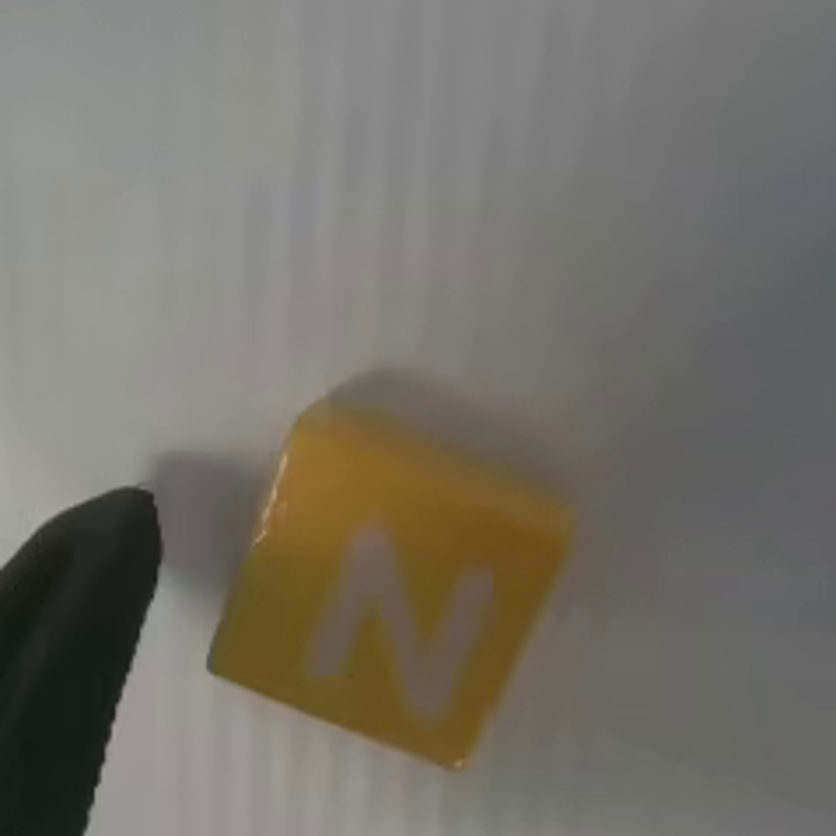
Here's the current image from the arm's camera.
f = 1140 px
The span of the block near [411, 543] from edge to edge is 2.9 cm.
